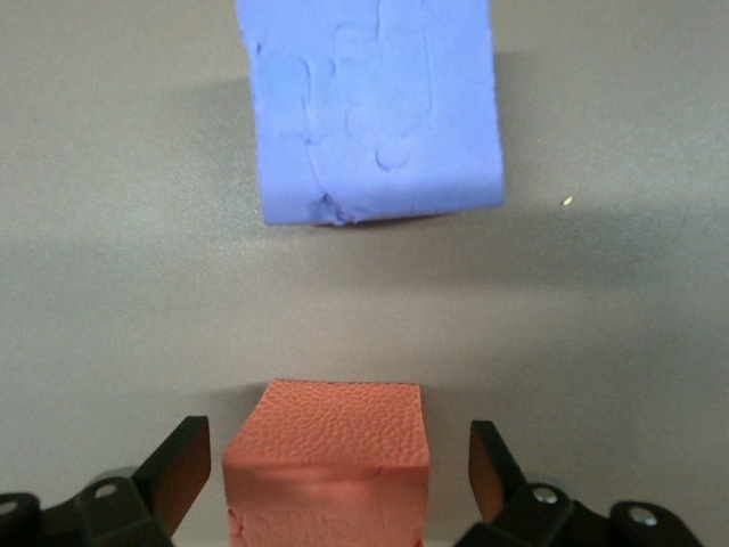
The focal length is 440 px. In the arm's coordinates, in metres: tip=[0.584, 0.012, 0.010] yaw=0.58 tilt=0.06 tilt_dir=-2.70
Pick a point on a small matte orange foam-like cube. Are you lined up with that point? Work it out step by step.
Small matte orange foam-like cube: at (328, 462)
Spot straight below the gripper: (340, 445)
Gap right in the image: about 0.002 m
Gap up in the image: about 0.014 m (as if seen from straight overhead; perspective puts the point's pixel below the landing spot)
Image right, in the arm's axes = (cos(yaw), sin(yaw)) = (cos(0.58), sin(0.58)) = (0.836, 0.548)
Image up, in the arm's axes = (-sin(yaw), cos(yaw)) = (-0.548, 0.836)
Move = gap right * image right + gap up * image up = 0.002 * (0.836, 0.548) + 0.014 * (-0.548, 0.836) = (-0.006, 0.013) m
Target = tip + move = (0.584, 0.012) + (-0.006, 0.013) = (0.578, 0.025) m
Length of the move = sqrt((-0.006)^2 + 0.013^2) = 0.014 m
Lined up (within 0.02 m)? 0.014 < 0.02, so yes
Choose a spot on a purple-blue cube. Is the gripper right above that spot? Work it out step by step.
Purple-blue cube: at (376, 108)
Spot straight below the gripper: (340, 445)
Gap right in the image: about 0.017 m
Gap up in the image: about 0.107 m
Image right, in the arm's axes = (cos(yaw), sin(yaw)) = (cos(0.58), sin(0.58)) = (0.836, 0.548)
Image up, in the arm's axes = (-sin(yaw), cos(yaw)) = (-0.548, 0.836)
Move = gap right * image right + gap up * image up = 0.017 * (0.836, 0.548) + 0.107 * (-0.548, 0.836) = (-0.044, 0.099) m
Target = tip + move = (0.584, 0.012) + (-0.044, 0.099) = (0.540, 0.111) m
Length of the move = sqrt((-0.044)^2 + 0.099^2) = 0.108 m
Lined up (within 0.02 m)? 0.108 >= 0.02, so no
